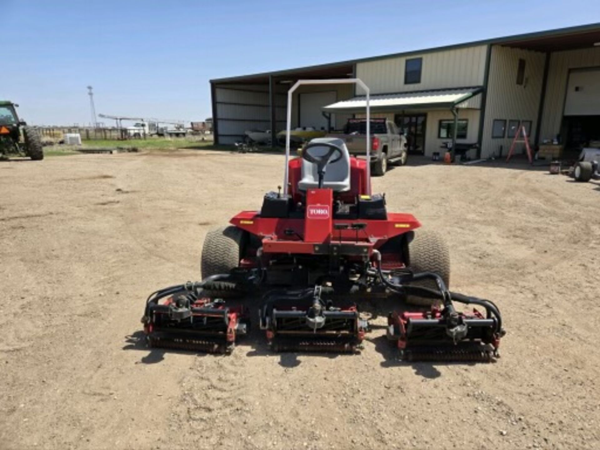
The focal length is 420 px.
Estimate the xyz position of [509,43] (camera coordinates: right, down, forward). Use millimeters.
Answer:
(9465, -8196, 18719)

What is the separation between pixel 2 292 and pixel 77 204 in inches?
205

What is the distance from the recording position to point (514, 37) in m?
18.0

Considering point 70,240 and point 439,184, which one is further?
point 439,184

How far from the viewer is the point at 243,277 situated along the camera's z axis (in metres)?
4.01

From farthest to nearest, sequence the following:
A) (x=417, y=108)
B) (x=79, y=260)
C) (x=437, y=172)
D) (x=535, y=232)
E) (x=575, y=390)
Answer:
(x=417, y=108)
(x=437, y=172)
(x=535, y=232)
(x=79, y=260)
(x=575, y=390)

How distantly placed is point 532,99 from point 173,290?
2401 centimetres

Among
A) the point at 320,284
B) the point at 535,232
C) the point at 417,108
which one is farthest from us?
the point at 417,108

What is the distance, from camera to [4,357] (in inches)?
134

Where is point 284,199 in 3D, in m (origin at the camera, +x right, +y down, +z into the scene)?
(-0.16, -0.26, 4.36)

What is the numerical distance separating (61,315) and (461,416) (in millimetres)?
3769

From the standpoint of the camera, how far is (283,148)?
30422 mm

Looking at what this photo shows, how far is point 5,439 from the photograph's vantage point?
2.50 meters

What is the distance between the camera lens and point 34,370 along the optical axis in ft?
10.6

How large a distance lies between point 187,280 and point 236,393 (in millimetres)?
2327

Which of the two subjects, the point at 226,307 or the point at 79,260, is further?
the point at 79,260

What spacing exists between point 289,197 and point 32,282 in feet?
10.9

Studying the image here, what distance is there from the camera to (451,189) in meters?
11.9

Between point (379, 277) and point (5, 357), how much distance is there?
10.5 ft

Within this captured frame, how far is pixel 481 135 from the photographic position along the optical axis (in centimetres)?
1953

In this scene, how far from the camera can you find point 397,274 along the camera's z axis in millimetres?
3932

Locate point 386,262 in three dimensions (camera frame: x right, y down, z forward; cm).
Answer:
(92, 40, 444)
